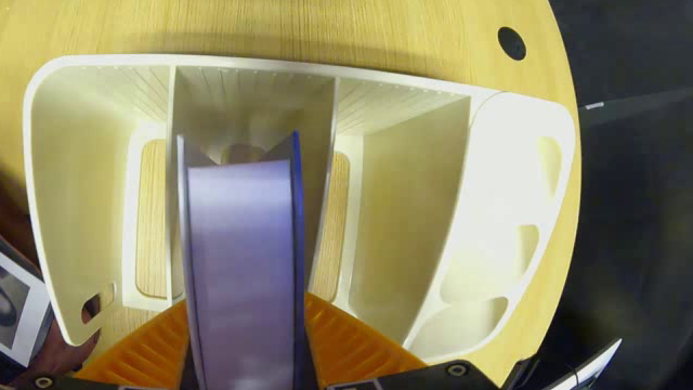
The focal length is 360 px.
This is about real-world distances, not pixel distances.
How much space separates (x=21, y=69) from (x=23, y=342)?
0.364 m

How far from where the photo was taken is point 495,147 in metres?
0.193

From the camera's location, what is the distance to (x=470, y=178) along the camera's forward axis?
193 millimetres

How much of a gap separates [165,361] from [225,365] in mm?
23

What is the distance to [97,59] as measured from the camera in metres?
0.119

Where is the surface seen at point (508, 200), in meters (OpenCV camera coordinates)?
(0.106, 0.007, 0.208)

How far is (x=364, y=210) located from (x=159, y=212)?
0.197 meters

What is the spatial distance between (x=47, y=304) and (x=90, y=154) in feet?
0.654

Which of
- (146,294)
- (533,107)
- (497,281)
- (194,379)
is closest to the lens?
(194,379)

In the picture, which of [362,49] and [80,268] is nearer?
[80,268]

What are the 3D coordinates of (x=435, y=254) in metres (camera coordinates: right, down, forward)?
(0.058, 0.042, 0.214)

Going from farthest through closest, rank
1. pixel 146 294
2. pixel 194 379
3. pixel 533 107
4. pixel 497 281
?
pixel 146 294, pixel 497 281, pixel 533 107, pixel 194 379

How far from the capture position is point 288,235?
0.378 feet

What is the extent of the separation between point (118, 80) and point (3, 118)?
0.879 feet

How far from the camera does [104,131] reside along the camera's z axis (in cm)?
21.8

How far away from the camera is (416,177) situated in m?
0.249

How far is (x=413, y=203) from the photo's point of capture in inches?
9.98

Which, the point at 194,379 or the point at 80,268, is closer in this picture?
the point at 194,379

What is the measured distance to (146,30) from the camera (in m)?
0.277

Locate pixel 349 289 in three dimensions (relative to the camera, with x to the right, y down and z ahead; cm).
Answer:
(0.8, 11.0, 35.4)

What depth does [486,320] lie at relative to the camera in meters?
0.237

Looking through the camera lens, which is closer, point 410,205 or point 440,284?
point 440,284

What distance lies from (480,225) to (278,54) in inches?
10.08
